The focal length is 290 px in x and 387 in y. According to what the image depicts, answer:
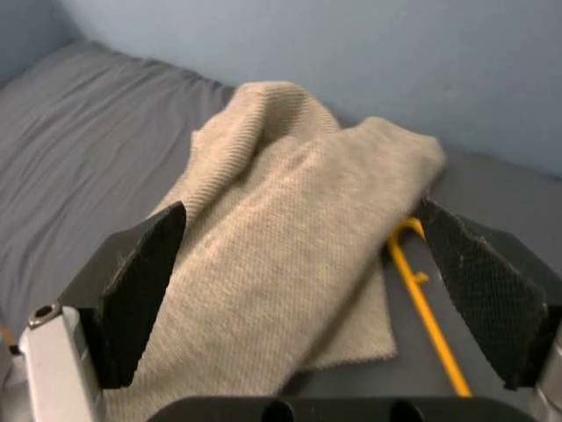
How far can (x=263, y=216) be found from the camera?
12.62 inches

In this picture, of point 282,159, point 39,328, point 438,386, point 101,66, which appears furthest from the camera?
point 101,66

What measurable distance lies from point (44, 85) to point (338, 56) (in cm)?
95.1

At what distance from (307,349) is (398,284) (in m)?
0.131

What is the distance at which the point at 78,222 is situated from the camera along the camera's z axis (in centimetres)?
54.9

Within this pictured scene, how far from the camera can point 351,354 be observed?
30.5 centimetres

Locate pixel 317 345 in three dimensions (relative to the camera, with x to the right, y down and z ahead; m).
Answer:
(0.044, 0.110, 0.312)

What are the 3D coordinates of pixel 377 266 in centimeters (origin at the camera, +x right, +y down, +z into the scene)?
(12.0, 5.0, 34.5)

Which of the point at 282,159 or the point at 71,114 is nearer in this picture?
the point at 282,159

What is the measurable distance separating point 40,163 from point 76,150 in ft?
0.297

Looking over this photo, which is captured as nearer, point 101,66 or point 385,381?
point 385,381

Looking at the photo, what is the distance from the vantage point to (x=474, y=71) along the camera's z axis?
1.352 ft

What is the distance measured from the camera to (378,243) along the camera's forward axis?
326 mm

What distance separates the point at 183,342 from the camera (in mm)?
268

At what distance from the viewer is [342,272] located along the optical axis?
30.5 centimetres

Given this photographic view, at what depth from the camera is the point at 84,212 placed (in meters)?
0.559

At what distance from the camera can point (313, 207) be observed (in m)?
0.328

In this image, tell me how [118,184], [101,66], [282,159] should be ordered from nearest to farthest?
1. [282,159]
2. [118,184]
3. [101,66]

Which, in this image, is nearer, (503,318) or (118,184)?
(503,318)

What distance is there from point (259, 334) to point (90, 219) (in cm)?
44.2

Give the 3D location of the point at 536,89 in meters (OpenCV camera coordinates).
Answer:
(0.350, -0.123, 0.381)

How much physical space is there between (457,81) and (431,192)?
0.470ft

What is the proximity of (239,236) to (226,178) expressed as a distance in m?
0.088
